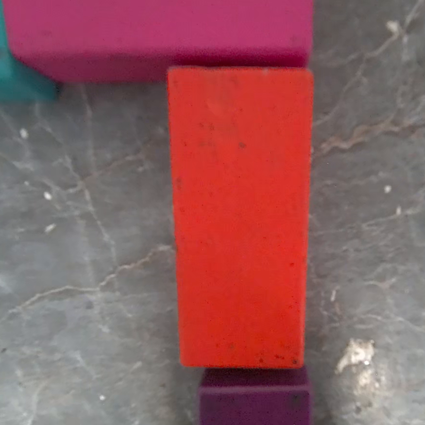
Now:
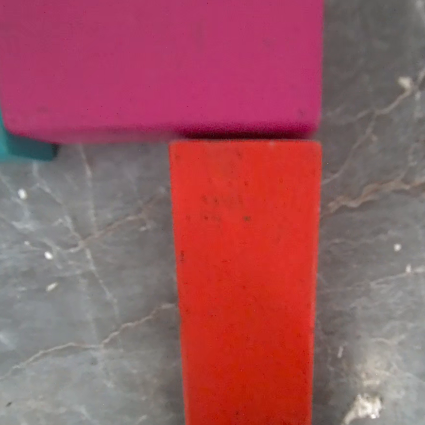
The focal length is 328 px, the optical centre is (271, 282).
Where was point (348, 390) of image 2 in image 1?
[341, 335]
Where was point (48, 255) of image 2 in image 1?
[47, 195]
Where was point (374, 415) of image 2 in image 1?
[367, 361]
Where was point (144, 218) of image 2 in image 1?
[142, 158]
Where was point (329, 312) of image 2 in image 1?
[321, 254]
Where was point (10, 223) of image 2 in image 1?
[11, 163]
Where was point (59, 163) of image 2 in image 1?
[60, 104]
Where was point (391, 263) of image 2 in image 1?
[381, 205]
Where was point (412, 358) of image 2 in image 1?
[403, 302]
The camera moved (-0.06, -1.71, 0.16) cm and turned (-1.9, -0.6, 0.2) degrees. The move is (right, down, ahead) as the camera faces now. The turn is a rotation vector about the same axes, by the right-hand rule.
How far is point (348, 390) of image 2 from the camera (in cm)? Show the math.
Match in image 1: (341, 335)
Lens distortion: small, but non-square pixels can throw off triangulation
Depth ≈ 9.1 cm
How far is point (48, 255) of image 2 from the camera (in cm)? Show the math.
Match in image 1: (47, 195)
Lens distortion: small, but non-square pixels can throw off triangulation
Depth ≈ 8.2 cm
